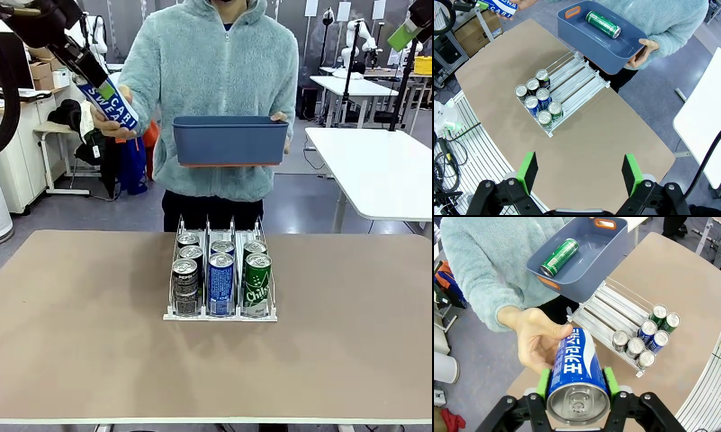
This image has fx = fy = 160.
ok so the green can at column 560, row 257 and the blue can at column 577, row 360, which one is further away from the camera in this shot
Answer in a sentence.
Ranking the green can at column 560, row 257 and the blue can at column 577, row 360 by depth, the farther comes out as the green can.
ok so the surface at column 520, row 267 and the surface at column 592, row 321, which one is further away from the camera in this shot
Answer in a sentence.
Ranking the surface at column 520, row 267 and the surface at column 592, row 321 by depth, the farther comes out as the surface at column 592, row 321.
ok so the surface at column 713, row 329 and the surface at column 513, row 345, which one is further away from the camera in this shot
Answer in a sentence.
Ranking the surface at column 713, row 329 and the surface at column 513, row 345 by depth, the farther comes out as the surface at column 513, row 345.
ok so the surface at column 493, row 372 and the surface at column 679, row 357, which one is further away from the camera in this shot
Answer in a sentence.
Ranking the surface at column 493, row 372 and the surface at column 679, row 357 by depth, the farther comes out as the surface at column 493, row 372.
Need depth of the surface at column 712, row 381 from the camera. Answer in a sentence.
From the viewpoint of this photo, the surface at column 712, row 381 is 56.9 cm away.
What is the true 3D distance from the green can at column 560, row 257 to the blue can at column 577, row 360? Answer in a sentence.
The vector from the green can at column 560, row 257 to the blue can at column 577, row 360 has a length of 39.7 cm.
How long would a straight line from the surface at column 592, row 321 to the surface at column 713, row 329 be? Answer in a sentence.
A string stretched from the surface at column 592, row 321 to the surface at column 713, row 329 would measure 56.4 cm.
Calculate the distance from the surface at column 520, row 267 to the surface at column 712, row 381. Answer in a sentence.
The actual distance between the surface at column 520, row 267 and the surface at column 712, row 381 is close to 99.3 cm.
